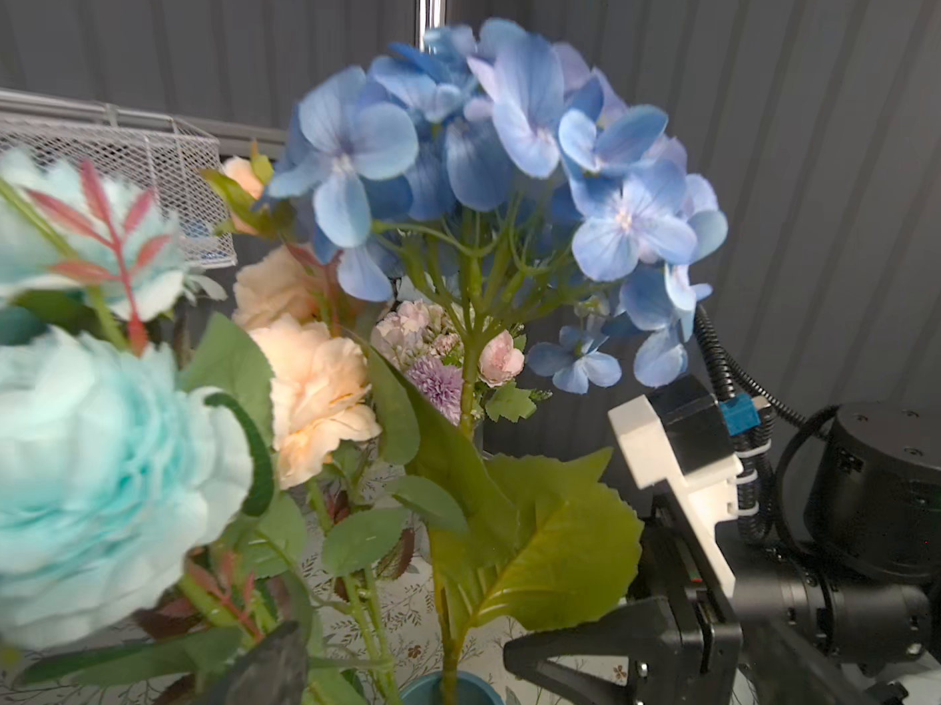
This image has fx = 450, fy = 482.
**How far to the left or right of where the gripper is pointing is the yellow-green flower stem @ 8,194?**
left: 118 millimetres

